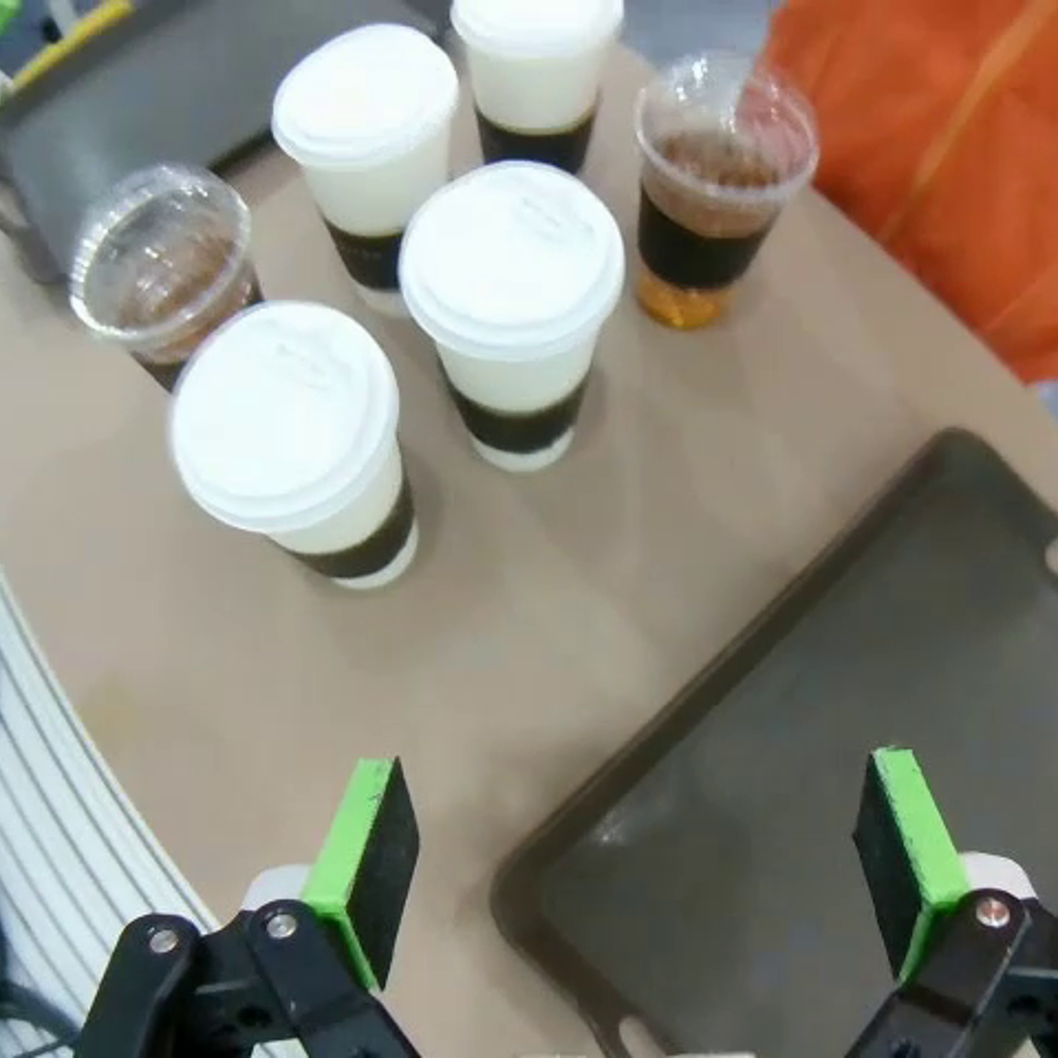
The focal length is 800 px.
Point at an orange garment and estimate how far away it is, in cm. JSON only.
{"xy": [1041, 153], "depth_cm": 40.9}
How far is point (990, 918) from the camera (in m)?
0.086
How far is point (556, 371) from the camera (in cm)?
32.8
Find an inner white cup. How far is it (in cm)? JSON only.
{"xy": [512, 254], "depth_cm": 29.1}
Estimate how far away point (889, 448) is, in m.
0.478
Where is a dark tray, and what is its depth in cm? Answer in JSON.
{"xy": [688, 898], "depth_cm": 38.7}
